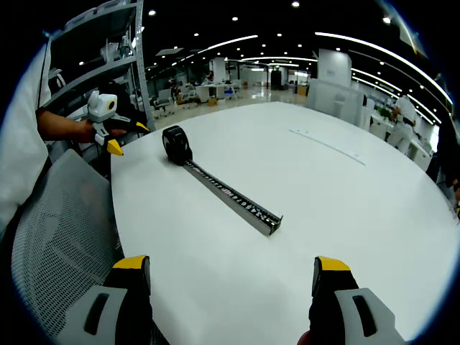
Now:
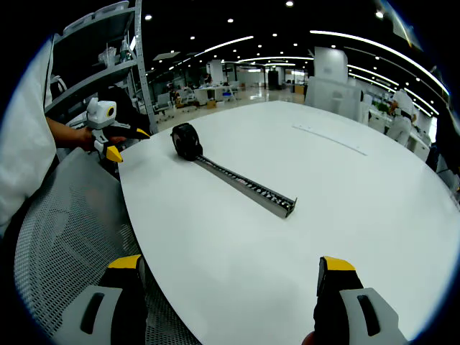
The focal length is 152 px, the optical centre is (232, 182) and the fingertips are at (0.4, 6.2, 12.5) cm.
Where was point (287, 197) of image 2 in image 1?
[273, 213]
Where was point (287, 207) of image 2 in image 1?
[271, 224]
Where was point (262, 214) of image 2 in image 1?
[246, 230]
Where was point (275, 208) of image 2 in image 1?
[259, 224]
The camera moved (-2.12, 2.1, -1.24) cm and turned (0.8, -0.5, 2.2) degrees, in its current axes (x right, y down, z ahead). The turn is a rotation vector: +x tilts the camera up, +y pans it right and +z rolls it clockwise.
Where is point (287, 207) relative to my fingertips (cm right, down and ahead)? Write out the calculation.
Same point in image 1: (271, 224)
Lens distortion: small
Corrected for the turn = (271, 224) rotated by (-0.8, 0.5, -2.2) degrees = (274, 225)
Disparity in y = 225 - 207 = 18 px
Pixels from centre = 225 - 182 = 43 px
Depth = (focal length * move down - pixels from centre * move ahead) / disparity = (152 * 2.1 - 43 * (-1.24)) / 18 = (319.2 - (-53.32)) / 18 = 372.52 / 18 = 20.7 cm
Right of the camera: about 7.8 cm
Down from the camera: about 3.6 cm
Offset = (right, down, depth) - fingertips = (7.8, 3.6, 20.7) - (0.4, 6.2, 12.5) = (7.4, -2.6, 8.2) cm
Would the fingertips close on that exact spot? no
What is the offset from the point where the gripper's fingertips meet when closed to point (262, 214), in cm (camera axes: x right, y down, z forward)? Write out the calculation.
Same point in image 1: (246, 230)
Lens distortion: small
Corrected for the turn = (246, 230) rotated by (-0.8, 0.5, -2.2) degrees = (249, 232)
Disparity in y = 232 - 214 = 18 px
Pixels from centre = 232 - 182 = 50 px
Depth = (focal length * move down - pixels from centre * move ahead) / disparity = (152 * 2.1 - 50 * (-1.24)) / 18 = (319.2 - (-62)) / 18 = 381.2 / 18 = 21.2 cm
Right of the camera: about 4.3 cm
Down from the camera: about 4.6 cm
Offset = (right, down, depth) - fingertips = (4.3, 4.6, 21.2) - (0.4, 6.2, 12.5) = (3.9, -1.6, 8.7) cm
Would the fingertips close on that exact spot? no
